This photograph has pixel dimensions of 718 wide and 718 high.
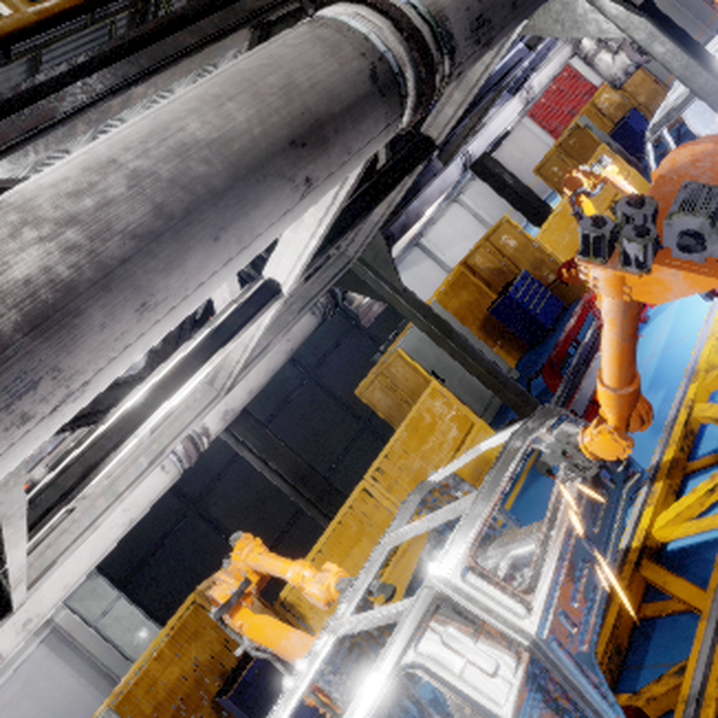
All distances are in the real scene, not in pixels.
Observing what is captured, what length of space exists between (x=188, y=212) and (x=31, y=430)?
1.86ft

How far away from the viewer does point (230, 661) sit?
1093 cm

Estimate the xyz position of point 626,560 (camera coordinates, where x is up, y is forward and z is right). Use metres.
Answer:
(-1.48, 5.47, 2.05)

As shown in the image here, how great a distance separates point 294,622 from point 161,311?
8317 mm

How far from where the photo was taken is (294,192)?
1948mm

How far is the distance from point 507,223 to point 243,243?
1232 cm

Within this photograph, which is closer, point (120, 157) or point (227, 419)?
point (120, 157)

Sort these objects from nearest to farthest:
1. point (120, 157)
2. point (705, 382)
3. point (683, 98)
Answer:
point (120, 157)
point (705, 382)
point (683, 98)

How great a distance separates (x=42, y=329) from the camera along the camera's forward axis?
1.50 metres

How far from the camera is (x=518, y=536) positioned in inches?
197

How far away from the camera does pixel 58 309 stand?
1.52 m

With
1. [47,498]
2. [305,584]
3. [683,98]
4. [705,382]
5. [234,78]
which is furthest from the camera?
[683,98]

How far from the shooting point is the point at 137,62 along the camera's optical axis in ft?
8.10

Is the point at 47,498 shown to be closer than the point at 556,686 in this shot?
No

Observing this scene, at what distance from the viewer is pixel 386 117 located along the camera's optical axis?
7.18 feet

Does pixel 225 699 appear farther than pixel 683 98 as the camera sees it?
Yes

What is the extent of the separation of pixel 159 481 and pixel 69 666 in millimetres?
19652

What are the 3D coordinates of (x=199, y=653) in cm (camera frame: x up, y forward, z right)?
(-390, 1084, -210)

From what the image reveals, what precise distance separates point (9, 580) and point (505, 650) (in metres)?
2.54

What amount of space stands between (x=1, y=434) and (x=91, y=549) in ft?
15.2

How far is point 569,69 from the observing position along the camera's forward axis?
3105cm

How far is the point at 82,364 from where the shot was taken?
1588 mm

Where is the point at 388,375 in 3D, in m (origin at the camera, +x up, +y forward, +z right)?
(-0.18, 12.05, 0.56)
